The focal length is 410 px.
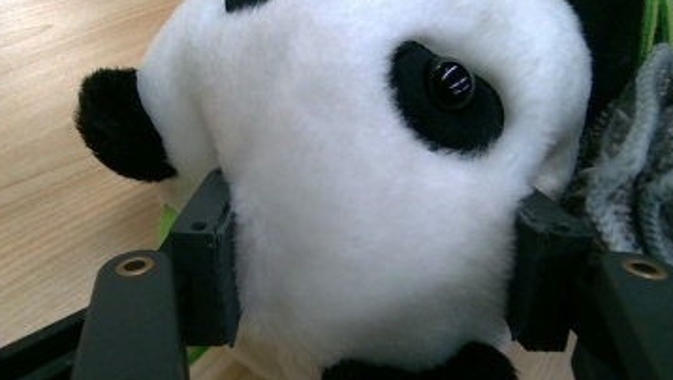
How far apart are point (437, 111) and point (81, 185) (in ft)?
0.442

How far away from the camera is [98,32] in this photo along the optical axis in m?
0.188

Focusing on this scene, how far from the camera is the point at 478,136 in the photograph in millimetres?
76

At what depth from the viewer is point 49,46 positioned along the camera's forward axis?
17.6 cm

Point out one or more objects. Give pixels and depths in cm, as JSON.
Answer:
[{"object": "plush panda", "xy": [352, 149], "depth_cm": 7.1}]

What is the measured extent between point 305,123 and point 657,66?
97 mm

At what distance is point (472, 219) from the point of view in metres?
0.074

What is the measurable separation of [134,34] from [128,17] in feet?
0.042

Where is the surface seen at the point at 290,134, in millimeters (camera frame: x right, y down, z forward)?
(-8, -10, 73)

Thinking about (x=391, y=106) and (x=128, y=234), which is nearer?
(x=391, y=106)

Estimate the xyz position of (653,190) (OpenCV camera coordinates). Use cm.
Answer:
(7.5, 0.0, 10.0)

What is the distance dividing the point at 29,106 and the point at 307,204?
0.150 metres

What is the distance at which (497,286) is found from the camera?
7.7cm

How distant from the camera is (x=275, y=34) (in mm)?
75

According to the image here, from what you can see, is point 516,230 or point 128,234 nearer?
point 516,230

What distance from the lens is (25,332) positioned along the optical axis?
0.388ft

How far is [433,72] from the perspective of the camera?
0.074 metres

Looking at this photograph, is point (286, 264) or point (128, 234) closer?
point (286, 264)
